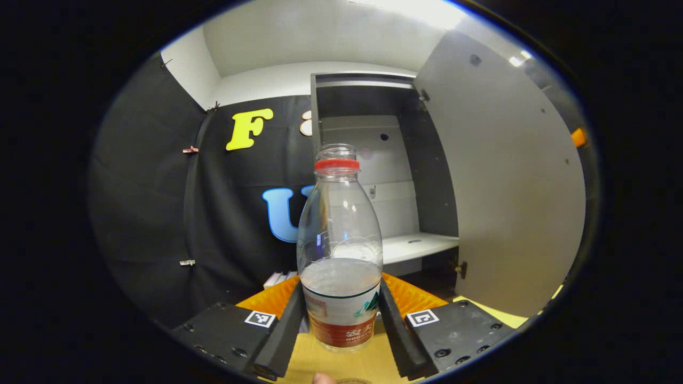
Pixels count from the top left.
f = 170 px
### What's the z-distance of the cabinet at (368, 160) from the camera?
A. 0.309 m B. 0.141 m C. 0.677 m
C. 0.677 m

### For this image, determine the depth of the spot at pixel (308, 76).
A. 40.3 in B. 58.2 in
A. 40.3 in

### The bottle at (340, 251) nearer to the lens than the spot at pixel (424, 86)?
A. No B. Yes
B. Yes

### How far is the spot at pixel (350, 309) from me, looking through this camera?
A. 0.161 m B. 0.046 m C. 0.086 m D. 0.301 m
C. 0.086 m

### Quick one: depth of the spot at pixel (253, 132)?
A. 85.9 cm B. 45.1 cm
A. 85.9 cm

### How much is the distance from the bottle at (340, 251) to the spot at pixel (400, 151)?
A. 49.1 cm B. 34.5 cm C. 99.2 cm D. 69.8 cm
D. 69.8 cm

